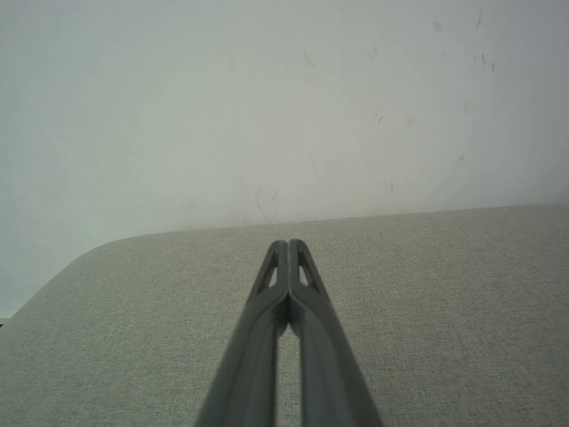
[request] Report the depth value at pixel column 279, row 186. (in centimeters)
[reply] 57.8cm
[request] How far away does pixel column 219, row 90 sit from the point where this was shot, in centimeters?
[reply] 48.7cm
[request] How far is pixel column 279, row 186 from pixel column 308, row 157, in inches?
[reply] 3.3in
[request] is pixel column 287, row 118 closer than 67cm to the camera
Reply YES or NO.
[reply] YES
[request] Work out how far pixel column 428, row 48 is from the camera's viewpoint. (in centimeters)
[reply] 43.2cm
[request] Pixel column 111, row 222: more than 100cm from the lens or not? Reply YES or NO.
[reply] NO
